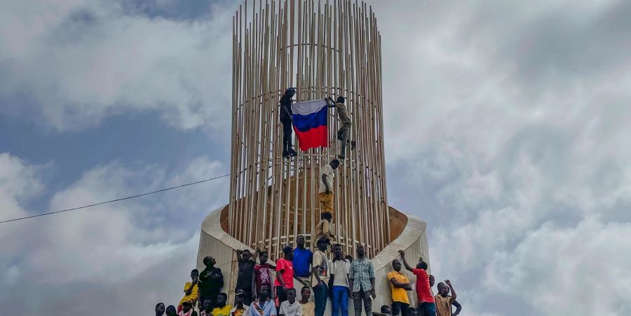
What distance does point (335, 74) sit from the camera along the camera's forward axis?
57.3 ft

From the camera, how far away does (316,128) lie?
16.3 metres

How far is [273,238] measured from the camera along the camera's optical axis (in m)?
15.8

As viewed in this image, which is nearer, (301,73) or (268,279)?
(268,279)

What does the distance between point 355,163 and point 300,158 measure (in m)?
1.15

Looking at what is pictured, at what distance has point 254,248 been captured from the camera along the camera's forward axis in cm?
1588

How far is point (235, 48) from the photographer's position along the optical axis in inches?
725

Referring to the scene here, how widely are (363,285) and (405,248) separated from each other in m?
3.15

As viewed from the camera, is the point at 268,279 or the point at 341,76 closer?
the point at 268,279

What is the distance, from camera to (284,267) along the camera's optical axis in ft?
42.4

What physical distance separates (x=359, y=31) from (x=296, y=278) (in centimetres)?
691

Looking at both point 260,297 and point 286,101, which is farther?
point 286,101

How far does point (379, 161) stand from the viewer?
17594 mm

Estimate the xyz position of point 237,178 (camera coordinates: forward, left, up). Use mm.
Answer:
(17078, 1627, -416)

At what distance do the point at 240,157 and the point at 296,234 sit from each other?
2.54 m

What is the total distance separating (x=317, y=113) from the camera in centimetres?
1636

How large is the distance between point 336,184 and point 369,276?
12.6 ft

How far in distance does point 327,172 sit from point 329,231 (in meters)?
1.17

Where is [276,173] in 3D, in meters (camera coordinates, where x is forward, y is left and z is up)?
(16.56, 0.79, -0.30)

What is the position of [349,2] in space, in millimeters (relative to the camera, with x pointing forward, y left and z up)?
(18094, -750, 3424)

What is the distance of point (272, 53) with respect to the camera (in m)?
17.5
